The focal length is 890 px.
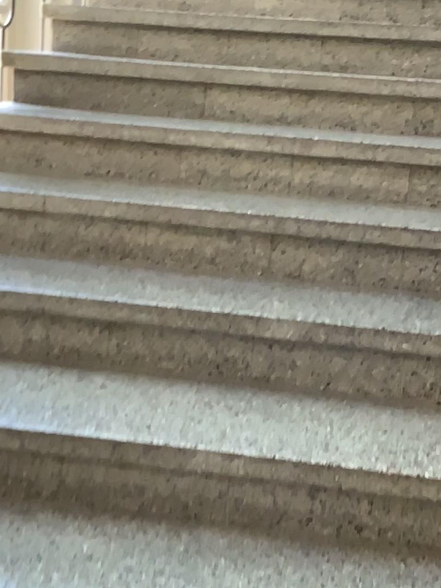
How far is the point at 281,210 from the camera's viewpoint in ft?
6.92

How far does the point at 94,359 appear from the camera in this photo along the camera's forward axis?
1901 millimetres

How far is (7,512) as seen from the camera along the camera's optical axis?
1.62 m

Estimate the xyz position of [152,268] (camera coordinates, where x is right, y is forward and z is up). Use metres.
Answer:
(-0.16, 2.13, 0.06)

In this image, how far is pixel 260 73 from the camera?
2670 mm

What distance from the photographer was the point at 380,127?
2478 mm

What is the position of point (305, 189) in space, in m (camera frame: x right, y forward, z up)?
(0.22, 2.31, 0.27)

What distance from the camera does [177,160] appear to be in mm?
2369

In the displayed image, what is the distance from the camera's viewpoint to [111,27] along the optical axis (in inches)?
120

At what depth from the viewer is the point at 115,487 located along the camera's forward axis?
1639 millimetres

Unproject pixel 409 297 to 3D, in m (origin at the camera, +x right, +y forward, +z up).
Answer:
(0.43, 2.01, -0.01)

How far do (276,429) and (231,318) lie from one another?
0.30 m

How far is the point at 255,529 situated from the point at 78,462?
34 cm

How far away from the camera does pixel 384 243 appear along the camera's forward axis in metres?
2.04
